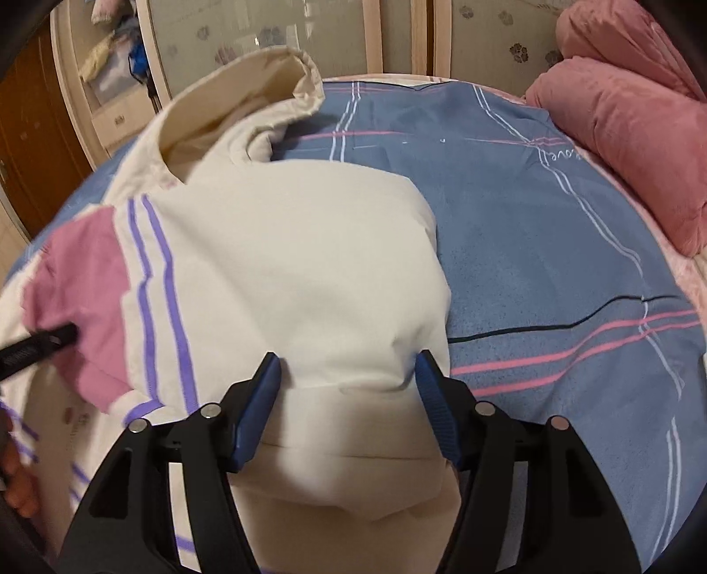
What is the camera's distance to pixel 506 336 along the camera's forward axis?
0.153 m

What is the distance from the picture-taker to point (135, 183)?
229 mm

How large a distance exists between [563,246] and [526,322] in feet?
0.370

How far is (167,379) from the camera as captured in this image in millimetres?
118

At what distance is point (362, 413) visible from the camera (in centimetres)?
10.3

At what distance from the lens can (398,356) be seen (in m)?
0.111

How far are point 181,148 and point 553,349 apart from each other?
47.0cm

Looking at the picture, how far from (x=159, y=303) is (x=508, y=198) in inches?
12.84

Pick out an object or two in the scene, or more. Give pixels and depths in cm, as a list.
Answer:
- blue striped sheet [553, 221]: 22.2 cm

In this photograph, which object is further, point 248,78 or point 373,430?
point 248,78

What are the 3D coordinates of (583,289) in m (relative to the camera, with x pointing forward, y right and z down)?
(0.165, 0.197, 0.001)

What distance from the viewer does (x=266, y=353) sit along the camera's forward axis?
0.111 metres

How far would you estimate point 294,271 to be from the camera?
0.435 feet

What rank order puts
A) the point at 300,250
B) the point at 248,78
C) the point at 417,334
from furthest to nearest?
the point at 248,78
the point at 300,250
the point at 417,334

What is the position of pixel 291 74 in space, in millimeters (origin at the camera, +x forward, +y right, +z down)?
(327, -92, -340)

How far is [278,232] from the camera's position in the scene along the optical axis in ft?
0.487

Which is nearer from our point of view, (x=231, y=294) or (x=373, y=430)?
(x=373, y=430)

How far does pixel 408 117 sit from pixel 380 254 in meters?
0.406
